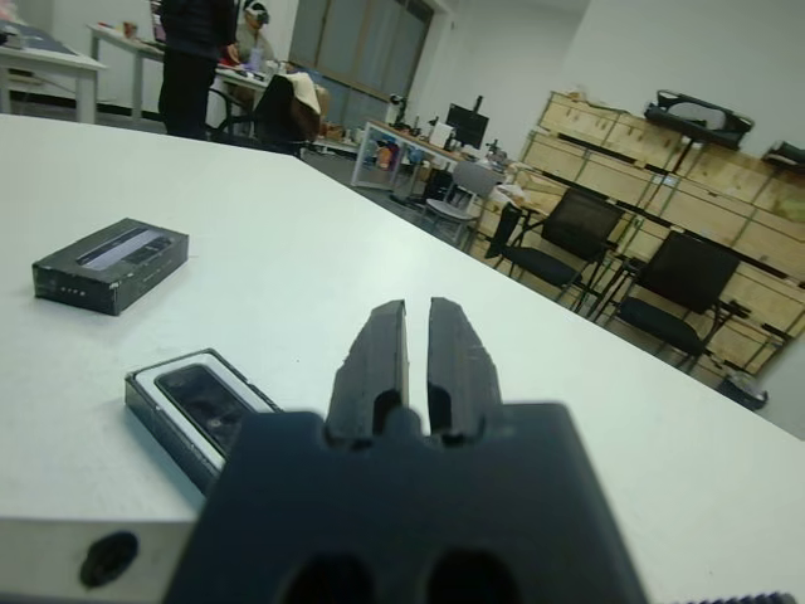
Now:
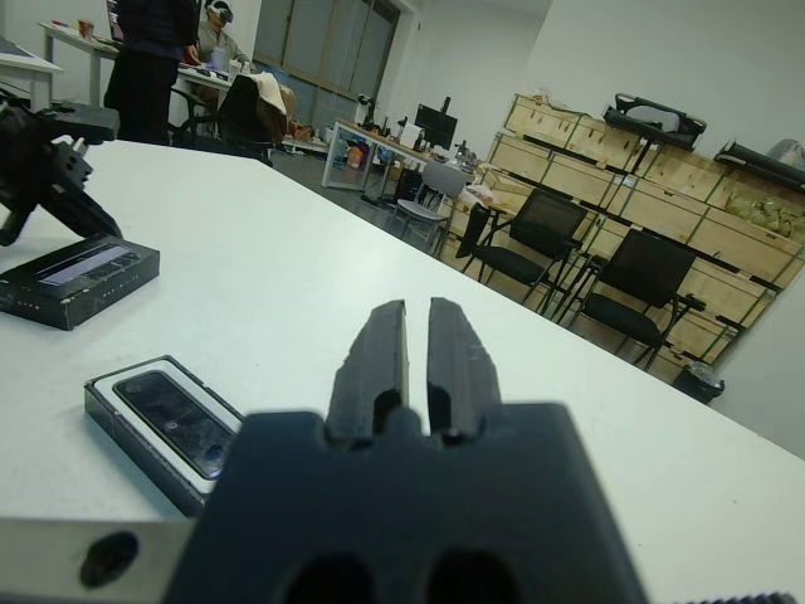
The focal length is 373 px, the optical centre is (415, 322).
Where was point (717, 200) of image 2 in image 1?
[764, 202]
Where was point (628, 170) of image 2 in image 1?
[669, 169]
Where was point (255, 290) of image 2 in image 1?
[295, 284]
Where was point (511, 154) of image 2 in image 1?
[544, 152]
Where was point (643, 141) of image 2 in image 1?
[685, 139]
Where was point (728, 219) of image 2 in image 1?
[776, 222]
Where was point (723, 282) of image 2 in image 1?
[770, 288]
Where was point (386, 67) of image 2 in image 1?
[418, 67]
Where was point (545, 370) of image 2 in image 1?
[593, 376]
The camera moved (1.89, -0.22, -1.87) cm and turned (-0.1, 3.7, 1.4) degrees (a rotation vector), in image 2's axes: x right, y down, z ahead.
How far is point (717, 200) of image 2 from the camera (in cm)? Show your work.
In image 1: (764, 202)
Lens distortion: small
Corrected for the turn = (764, 202) rotated by (0.1, -3.7, -1.4) degrees = (719, 200)
Shift in x = 719 - 717 = 2 px, too small to triangulate
Estimated depth ~ 246.6 cm
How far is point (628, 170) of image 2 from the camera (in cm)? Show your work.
In image 1: (669, 169)
Lens distortion: small
Corrected for the turn = (669, 169) rotated by (0.1, -3.7, -1.4) degrees = (632, 169)
Shift in x = 632 - 628 = 4 px, too small to triangulate
Estimated depth ~ 277.0 cm
